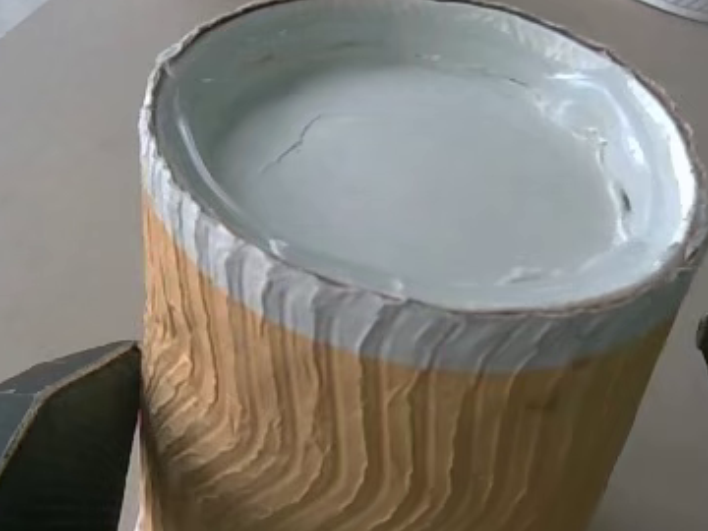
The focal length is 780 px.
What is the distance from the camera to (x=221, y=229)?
0.068 metres

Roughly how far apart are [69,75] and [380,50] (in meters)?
0.162

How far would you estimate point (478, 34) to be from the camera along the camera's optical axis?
0.095 metres

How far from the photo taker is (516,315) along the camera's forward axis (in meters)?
0.063

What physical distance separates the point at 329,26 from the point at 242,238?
0.124 ft

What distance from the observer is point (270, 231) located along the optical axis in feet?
0.226

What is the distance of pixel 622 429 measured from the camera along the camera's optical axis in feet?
0.277

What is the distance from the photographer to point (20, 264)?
0.171 m

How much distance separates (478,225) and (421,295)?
12 mm

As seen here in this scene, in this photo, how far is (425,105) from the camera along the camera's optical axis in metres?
0.090

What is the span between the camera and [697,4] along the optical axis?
28.9cm

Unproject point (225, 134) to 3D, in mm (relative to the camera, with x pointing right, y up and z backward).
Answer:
(-13, 13, -81)

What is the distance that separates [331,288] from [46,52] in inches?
8.13

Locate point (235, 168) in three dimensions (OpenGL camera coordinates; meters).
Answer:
(-0.012, 0.009, -0.077)

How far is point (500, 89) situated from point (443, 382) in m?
0.042

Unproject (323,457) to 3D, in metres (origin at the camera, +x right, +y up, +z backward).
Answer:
(-0.003, -0.018, -0.071)

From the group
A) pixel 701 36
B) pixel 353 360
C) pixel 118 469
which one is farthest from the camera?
pixel 701 36

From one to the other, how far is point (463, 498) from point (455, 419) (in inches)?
0.40

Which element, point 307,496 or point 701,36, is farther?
point 701,36

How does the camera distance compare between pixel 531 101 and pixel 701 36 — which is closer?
pixel 531 101

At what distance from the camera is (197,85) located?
83 millimetres

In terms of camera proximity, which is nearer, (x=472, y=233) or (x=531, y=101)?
(x=472, y=233)

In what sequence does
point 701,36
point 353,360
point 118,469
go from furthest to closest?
point 701,36, point 118,469, point 353,360
